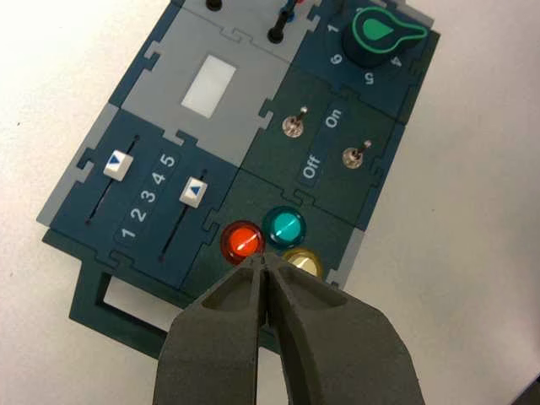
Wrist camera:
Camera distance of the buttons located at (288, 226)?
=> ~26.8 centimetres.
Next, the distance between the point at (521, 311) and the buttons located at (288, 226).
=> ~31.2 centimetres.
Say the depth of the point at (537, 243).
=> ~43.3 centimetres.
Depth to the point at (275, 110), please.
=> ~29.2 centimetres.
I wonder if the point at (116, 378) is further away from the camera than the point at (100, 17).
=> No.
What's the depth of the point at (521, 311) in this frame?
=> ~41.4 centimetres.
depth from camera for the point at (425, 367)
=> ~37.8 centimetres.
